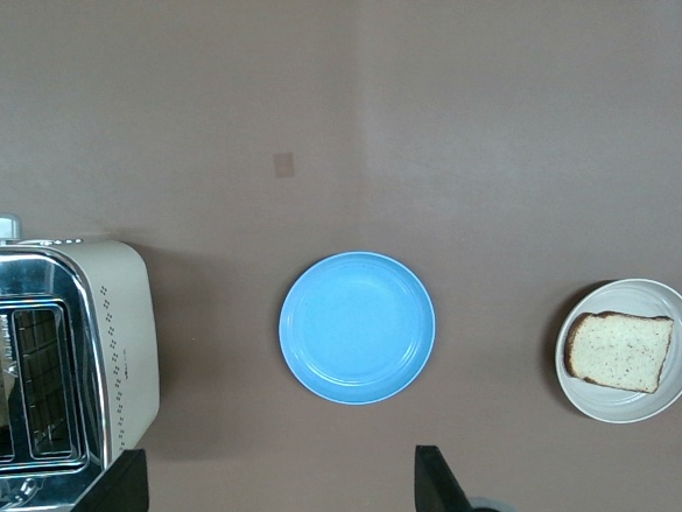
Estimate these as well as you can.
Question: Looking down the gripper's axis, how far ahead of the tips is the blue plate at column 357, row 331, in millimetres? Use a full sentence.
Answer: For the fingertips to be even with the blue plate at column 357, row 331, the arm must advance 423 millimetres.

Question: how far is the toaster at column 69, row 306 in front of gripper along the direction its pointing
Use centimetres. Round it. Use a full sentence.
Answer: Along the tool axis, the toaster at column 69, row 306 sits beyond the tool tip by 23 centimetres.

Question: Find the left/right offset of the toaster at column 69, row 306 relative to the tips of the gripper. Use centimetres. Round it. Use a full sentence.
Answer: The side-to-side move that centers the gripper on the toaster at column 69, row 306 is 20 centimetres left.

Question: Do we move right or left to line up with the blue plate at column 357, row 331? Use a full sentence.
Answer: Relative to my fingers, the blue plate at column 357, row 331 is on my right.

